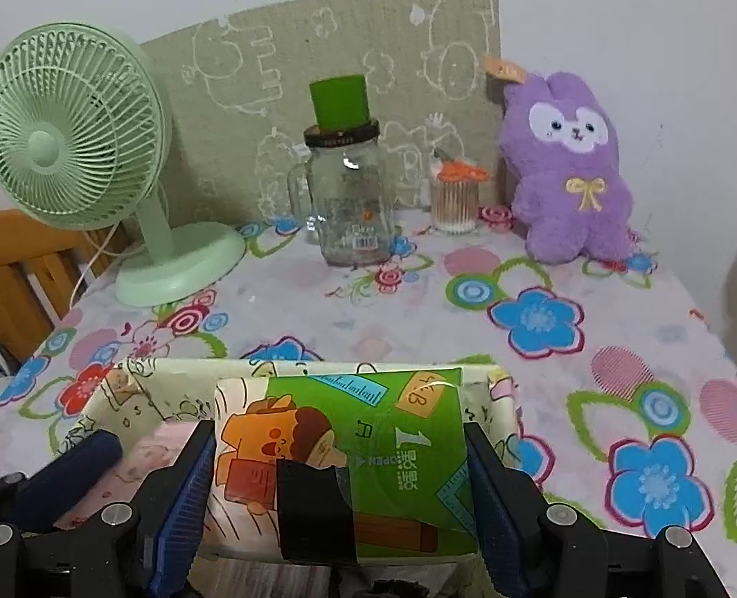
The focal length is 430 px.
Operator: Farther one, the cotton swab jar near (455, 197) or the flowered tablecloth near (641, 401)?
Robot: cotton swab jar
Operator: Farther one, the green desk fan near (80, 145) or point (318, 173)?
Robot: point (318, 173)
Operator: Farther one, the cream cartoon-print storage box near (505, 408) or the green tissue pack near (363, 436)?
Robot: cream cartoon-print storage box
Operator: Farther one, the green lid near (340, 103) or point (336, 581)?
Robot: green lid near (340, 103)
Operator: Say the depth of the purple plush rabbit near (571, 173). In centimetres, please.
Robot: 37.4
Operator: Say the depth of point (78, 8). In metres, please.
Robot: 0.377
